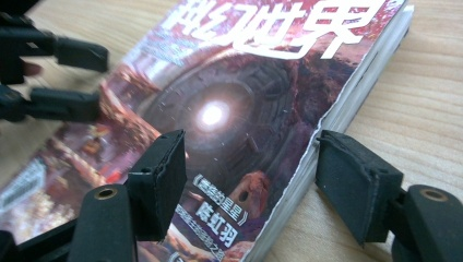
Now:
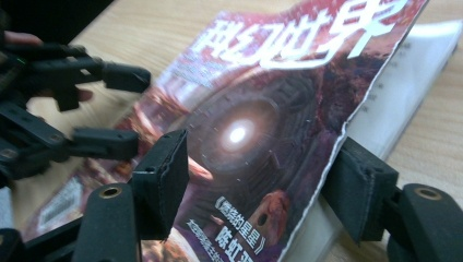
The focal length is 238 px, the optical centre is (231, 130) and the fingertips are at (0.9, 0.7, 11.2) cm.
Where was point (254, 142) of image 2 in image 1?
[230, 124]
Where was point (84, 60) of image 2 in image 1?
[31, 32]
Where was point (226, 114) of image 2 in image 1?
[199, 94]
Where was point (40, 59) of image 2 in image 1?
out of view
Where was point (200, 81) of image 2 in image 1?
[171, 58]
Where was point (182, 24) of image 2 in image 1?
[151, 1]
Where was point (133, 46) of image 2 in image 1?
[96, 23]
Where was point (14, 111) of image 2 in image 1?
out of view
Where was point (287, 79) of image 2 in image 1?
[261, 66]
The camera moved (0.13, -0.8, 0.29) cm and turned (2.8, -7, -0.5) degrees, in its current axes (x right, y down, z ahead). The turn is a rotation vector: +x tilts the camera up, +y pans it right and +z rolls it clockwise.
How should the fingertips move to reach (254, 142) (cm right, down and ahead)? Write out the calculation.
In image 1: (230, 124)
Lens distortion: small
Without the rotation = (230, 124) rotated by (-2.8, 7, 0.5) degrees = (259, 136)
Shift in y = 136 - 142 = -6 px, too small to triangulate
Estimated depth ≈ 11.0 cm
Right of the camera = (x - centre x) · depth / focal length = (254 - 231) · 11.0 / 238 = 1.1 cm
Down from the camera = (y - centre y) · depth / focal length = (142 - 130) · 11.0 / 238 = 0.6 cm
Offset = (right, down, depth) - fingertips = (1.1, 0.6, 11.0) - (0.9, 0.7, 11.2) = (0.2, -0.1, -0.2) cm
Between the fingers? yes
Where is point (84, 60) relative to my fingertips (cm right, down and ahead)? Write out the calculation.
In image 1: (31, 32)
Lens distortion: small
Without the rotation = (31, 32) rotated by (-2.8, 7, 0.5) degrees = (80, 52)
Shift in y = 52 - 60 = -8 px, too small to triangulate
Estimated depth ≈ 21.3 cm
Right of the camera = (x - centre x) · depth / focal length = (84 - 231) · 21.3 / 238 = -13.2 cm
Down from the camera = (y - centre y) · depth / focal length = (60 - 130) · 21.3 / 238 = -6.3 cm
Offset = (right, down, depth) - fingertips = (-13.2, -6.3, 21.3) - (0.9, 0.7, 11.2) = (-14.1, -7.0, 10.1) cm
Between the fingers? no
